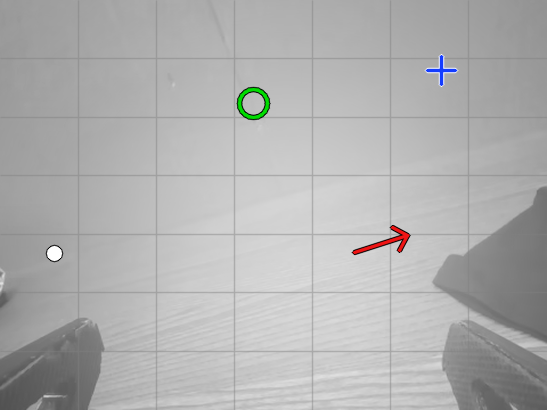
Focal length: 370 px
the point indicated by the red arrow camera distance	43 cm.
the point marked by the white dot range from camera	75 cm.
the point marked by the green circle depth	58 cm.
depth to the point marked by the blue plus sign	53 cm.
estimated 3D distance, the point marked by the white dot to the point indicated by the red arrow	69 cm.
